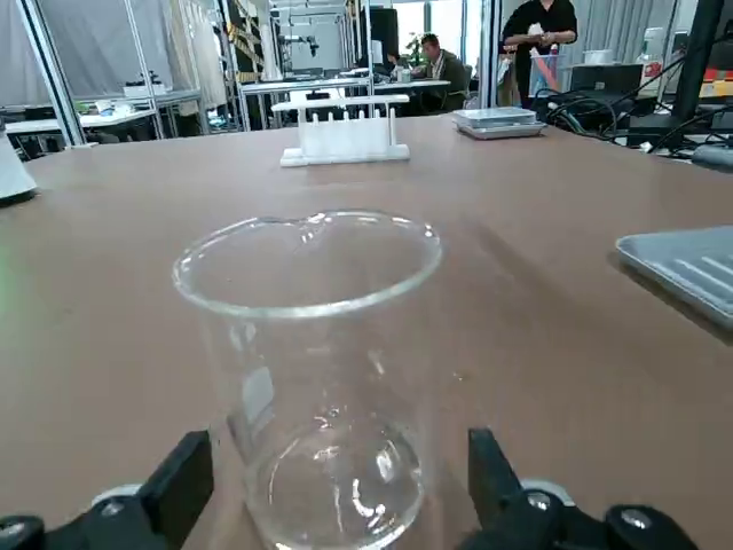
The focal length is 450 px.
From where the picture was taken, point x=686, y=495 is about 15.7 cm away.
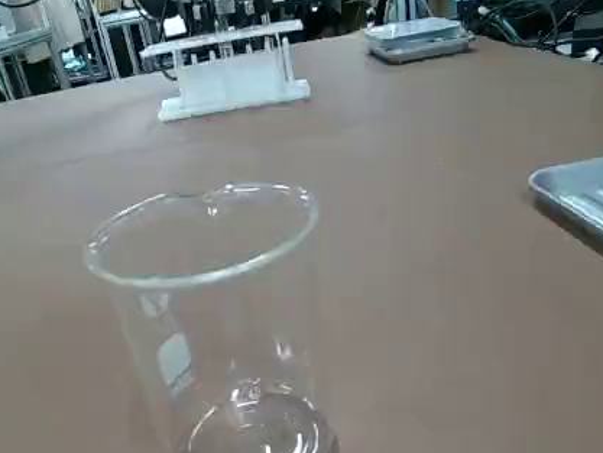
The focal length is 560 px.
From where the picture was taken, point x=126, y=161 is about 65.1 cm away.
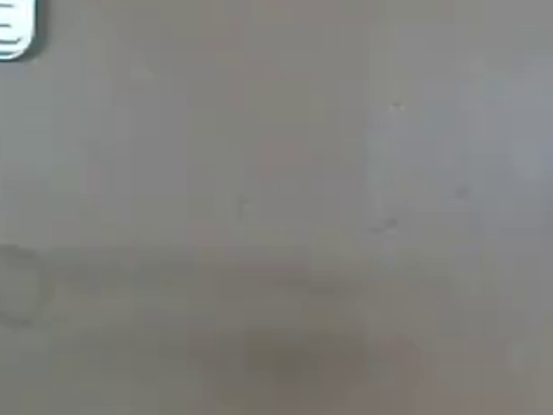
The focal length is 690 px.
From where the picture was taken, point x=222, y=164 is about 66.4 cm away.
